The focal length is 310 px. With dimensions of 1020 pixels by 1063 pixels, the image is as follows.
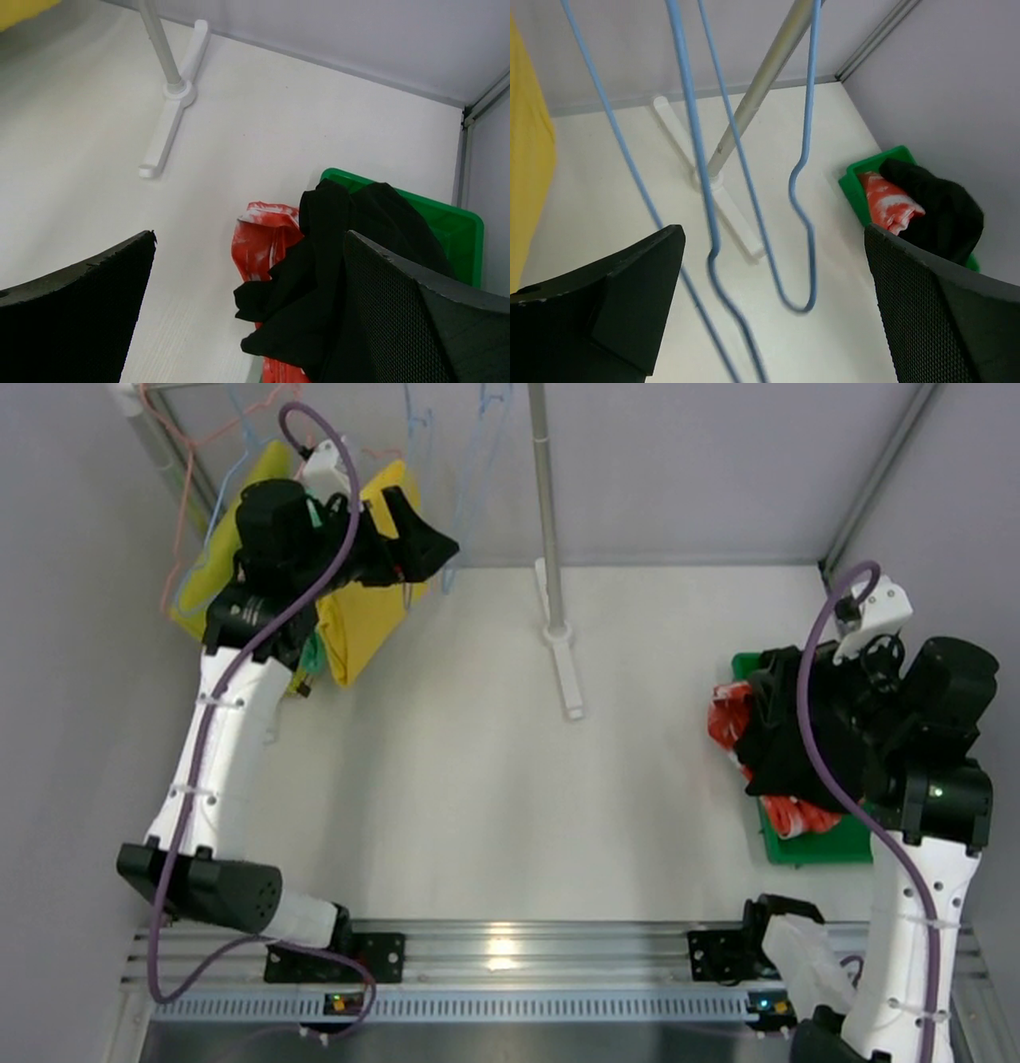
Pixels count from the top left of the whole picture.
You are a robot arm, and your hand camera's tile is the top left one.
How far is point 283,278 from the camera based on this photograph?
0.29 metres

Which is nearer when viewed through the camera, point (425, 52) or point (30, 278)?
point (30, 278)

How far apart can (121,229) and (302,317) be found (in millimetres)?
349

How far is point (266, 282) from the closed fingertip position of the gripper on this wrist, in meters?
0.18

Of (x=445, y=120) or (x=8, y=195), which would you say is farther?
(x=445, y=120)

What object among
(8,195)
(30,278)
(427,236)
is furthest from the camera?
(8,195)

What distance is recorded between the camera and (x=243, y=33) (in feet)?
2.24

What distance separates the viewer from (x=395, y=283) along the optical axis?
96mm

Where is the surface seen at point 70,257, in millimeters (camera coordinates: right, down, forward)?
(-282, 98, 474)

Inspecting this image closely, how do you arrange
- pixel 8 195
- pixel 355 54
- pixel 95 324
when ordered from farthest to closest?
1. pixel 355 54
2. pixel 8 195
3. pixel 95 324

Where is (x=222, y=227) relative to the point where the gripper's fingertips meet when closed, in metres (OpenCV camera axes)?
(-0.048, 0.032, 0.353)

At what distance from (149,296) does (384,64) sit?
61.4 cm

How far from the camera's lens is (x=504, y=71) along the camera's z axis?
0.56m

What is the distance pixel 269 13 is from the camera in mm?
620

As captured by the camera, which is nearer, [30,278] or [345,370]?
[345,370]

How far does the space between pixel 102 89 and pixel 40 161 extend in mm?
178

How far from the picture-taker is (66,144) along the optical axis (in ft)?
1.81

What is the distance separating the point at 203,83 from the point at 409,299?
60.3 cm

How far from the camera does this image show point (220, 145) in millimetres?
562

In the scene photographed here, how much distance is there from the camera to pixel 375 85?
63.1 cm

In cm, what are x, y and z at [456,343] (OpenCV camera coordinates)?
(4.4, 3.2, 6.7)

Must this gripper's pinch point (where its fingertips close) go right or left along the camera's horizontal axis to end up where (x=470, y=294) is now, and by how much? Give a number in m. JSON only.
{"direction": "right", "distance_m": 0.058}

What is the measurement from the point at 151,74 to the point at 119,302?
1.978ft

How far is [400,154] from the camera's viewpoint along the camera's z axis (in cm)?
56.9

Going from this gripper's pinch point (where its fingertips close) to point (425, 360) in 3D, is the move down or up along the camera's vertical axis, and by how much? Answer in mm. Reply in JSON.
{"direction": "down", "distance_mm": 23}

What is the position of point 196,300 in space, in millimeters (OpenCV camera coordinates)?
(-86, 156, 456)

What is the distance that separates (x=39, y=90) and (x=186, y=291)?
486mm
